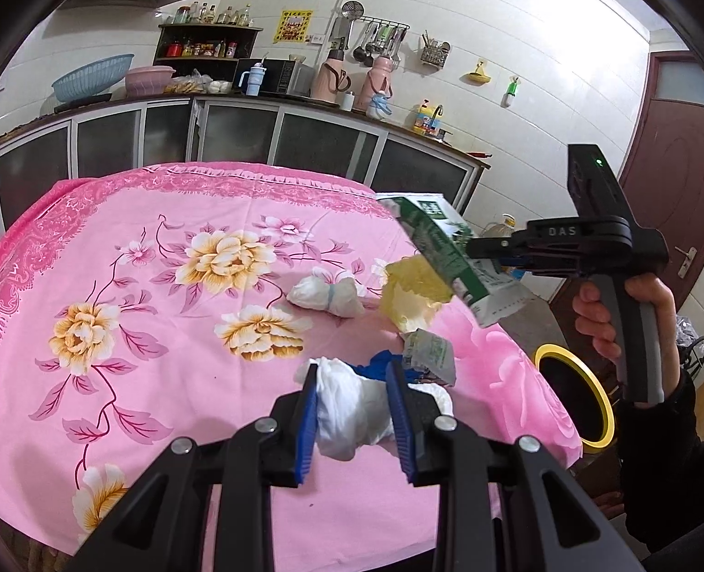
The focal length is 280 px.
Operator: More than 0.8 m between the camera and point (236, 156)? Yes or no?
Robot: yes
Operator: Which sits closer to the camera, point (225, 296) or point (556, 480), in this frame?
Robot: point (556, 480)
Operator: camera to point (204, 489) distance pls
In m, please.
Robot: 0.055 m
Operator: Please report the distance between the lens and point (523, 360). In m, please.
Robot: 0.356 m
Operator: How far back from the lens is point (154, 404) in m?
Robot: 0.168 m
Operator: Please compute the straight-line distance between point (523, 360) and point (154, 404). In m, please.
Robot: 0.456 m
Operator: For this image, is point (532, 247) less than 0.1 m away from the camera? Yes or no?
Robot: no
